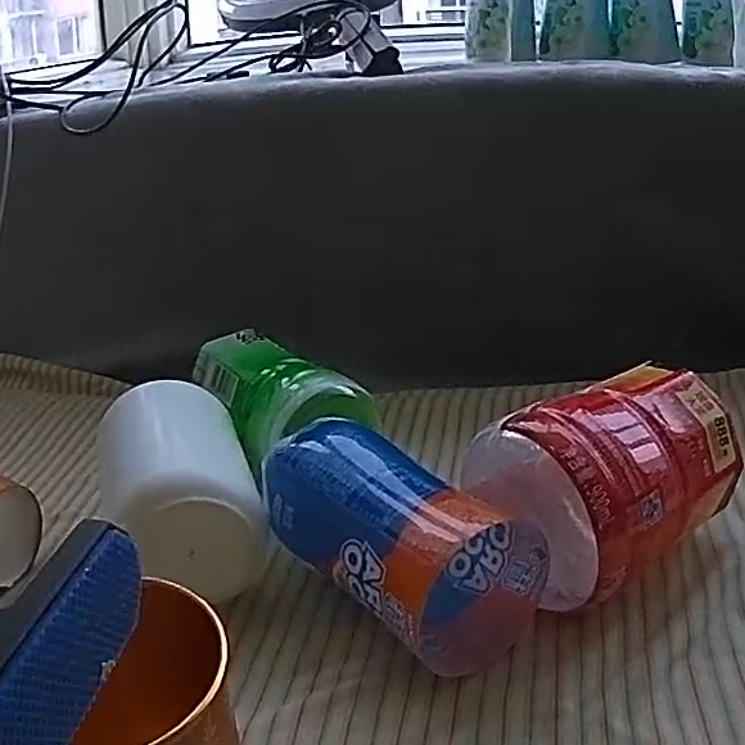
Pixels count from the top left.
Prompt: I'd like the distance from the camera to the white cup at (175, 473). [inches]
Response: Somewhere near 11.6 in.

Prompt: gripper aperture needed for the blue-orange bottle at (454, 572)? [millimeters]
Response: About 55 mm across.

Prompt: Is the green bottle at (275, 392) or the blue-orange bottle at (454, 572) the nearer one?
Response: The blue-orange bottle is the nearer one.

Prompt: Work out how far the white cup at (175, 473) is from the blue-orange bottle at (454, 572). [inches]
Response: Looks like 4.7 in.

